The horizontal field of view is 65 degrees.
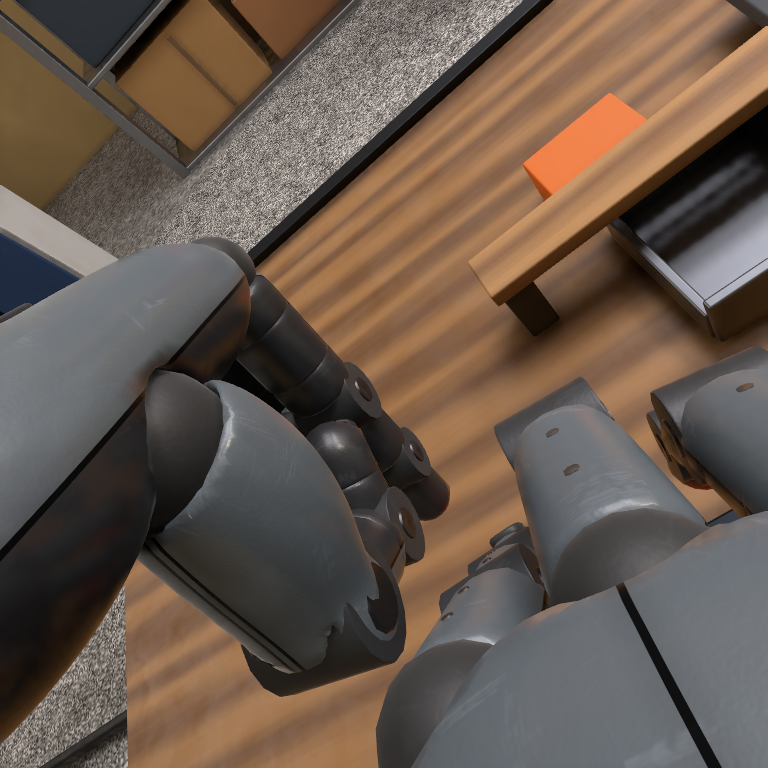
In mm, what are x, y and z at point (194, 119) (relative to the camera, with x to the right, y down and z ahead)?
(-989, -1380, 3140)

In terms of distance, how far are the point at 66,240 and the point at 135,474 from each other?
11.052 ft

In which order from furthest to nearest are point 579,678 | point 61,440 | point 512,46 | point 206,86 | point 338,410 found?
point 206,86
point 512,46
point 338,410
point 61,440
point 579,678

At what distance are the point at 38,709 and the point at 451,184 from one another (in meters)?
2.318

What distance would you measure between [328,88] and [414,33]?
46.3 cm

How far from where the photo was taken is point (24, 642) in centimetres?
5.9

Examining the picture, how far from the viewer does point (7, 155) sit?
14.167ft

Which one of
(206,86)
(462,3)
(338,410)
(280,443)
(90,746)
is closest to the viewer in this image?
(280,443)

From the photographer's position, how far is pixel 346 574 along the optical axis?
0.326 ft

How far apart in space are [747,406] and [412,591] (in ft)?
1.323

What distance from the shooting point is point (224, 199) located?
2883 millimetres

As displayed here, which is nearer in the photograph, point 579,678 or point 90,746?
point 579,678

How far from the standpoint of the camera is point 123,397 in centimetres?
7.7

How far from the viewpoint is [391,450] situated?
159mm

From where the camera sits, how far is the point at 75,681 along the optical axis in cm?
200.4

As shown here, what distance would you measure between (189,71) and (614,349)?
316.8cm

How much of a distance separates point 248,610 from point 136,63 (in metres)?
3.407

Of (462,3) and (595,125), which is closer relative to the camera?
(595,125)

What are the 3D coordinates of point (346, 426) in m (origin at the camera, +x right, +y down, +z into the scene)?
(-0.009, 0.010, 0.143)

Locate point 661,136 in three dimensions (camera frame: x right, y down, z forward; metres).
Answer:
(0.183, -0.163, 0.396)

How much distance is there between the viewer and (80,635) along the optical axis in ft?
0.218

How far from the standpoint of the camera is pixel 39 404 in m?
0.067

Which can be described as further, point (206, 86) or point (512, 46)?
point (206, 86)
